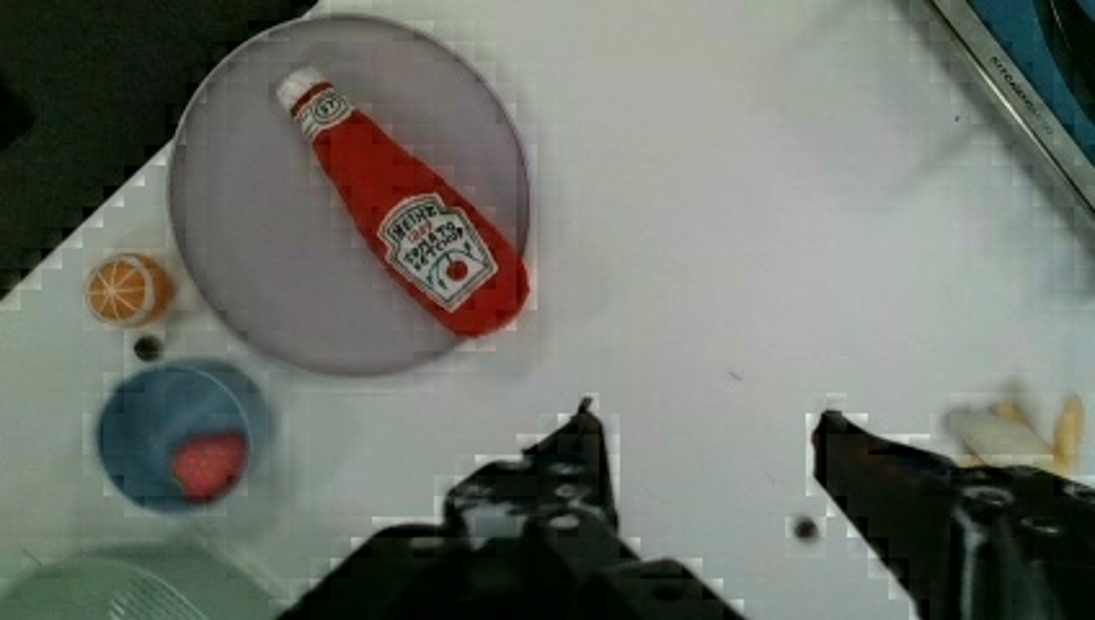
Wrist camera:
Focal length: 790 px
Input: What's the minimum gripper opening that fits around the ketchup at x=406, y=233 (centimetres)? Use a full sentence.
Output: For the ketchup at x=406, y=233, the width is 5.9cm.
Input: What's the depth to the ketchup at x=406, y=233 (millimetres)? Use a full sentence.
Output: Along the camera's viewing axis, the ketchup at x=406, y=233 is 495mm out.
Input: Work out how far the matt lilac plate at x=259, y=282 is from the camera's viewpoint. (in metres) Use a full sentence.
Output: The matt lilac plate at x=259, y=282 sits 0.541m from the camera.
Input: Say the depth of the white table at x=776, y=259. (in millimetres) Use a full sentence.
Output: The white table at x=776, y=259 has a depth from the camera of 565mm.
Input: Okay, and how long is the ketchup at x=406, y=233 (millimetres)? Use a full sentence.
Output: Based on the photo, the length of the ketchup at x=406, y=233 is estimated at 215mm.
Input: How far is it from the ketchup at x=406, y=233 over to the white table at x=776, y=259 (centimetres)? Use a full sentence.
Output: The vector from the ketchup at x=406, y=233 to the white table at x=776, y=259 has a length of 25.9cm.
